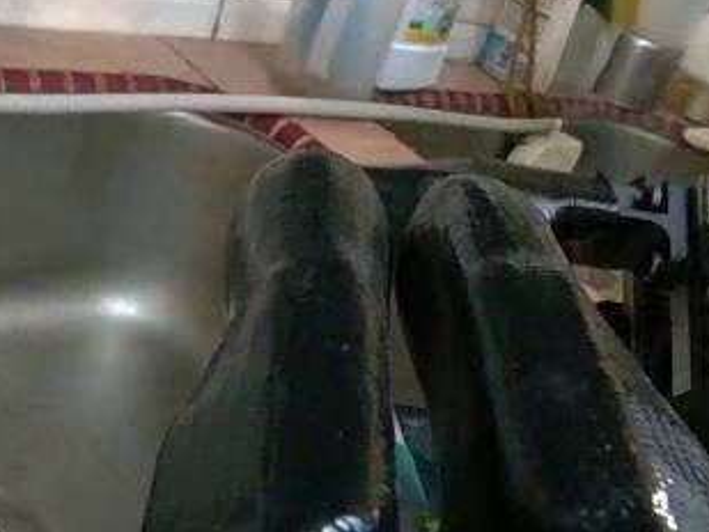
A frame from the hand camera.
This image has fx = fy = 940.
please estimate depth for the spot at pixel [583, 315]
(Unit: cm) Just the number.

7.3

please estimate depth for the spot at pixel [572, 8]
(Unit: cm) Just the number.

74.6

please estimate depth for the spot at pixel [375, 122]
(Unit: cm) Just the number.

60.5

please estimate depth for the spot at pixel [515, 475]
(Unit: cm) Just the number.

6.3

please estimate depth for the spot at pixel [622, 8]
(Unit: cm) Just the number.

76.3

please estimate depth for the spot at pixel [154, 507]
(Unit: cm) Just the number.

6.4

